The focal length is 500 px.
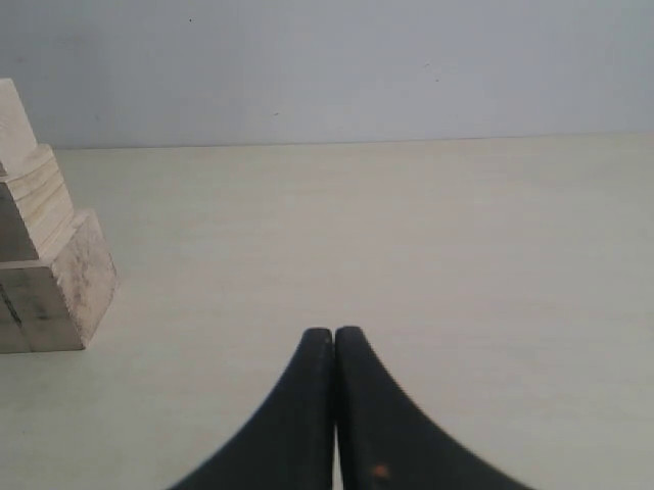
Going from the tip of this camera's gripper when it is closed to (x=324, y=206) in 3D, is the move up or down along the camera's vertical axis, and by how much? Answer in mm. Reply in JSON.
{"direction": "up", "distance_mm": 54}

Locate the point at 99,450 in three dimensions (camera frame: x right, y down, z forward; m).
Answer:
(-0.137, 0.137, 0.308)

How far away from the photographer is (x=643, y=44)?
59.9 centimetres

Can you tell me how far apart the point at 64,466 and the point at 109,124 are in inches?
19.91

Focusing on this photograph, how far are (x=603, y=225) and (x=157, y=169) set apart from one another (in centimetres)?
50.6

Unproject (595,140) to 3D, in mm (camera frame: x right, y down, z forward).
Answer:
(345, -109, 650)

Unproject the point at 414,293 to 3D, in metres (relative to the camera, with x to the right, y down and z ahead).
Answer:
(0.073, 0.056, 0.412)

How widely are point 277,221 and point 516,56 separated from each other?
35.8cm

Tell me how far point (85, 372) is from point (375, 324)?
212 millimetres

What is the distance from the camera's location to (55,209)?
0.364 metres

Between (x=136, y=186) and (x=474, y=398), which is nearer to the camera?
(x=474, y=398)

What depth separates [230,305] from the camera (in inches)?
16.27

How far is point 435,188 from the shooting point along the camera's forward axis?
564mm

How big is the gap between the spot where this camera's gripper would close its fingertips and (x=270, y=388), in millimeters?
236

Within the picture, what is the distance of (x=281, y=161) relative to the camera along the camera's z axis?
0.649 metres

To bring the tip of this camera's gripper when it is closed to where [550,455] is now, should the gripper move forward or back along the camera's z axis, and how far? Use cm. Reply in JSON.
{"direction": "forward", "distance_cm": 17.0}

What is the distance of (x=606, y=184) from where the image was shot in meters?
0.548

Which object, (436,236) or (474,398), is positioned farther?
(436,236)

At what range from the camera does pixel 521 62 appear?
619 millimetres

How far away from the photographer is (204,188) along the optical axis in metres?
0.595

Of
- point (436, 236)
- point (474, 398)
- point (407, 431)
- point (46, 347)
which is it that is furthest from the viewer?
point (436, 236)

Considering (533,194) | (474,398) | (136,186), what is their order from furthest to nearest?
(136,186)
(533,194)
(474,398)

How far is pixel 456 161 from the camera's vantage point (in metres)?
0.621

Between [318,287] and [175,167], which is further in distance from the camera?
[175,167]

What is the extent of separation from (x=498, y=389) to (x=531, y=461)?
0.050 m

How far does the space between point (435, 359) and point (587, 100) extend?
459 mm

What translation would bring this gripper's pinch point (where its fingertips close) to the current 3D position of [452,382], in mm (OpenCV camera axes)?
(82, 70, 216)
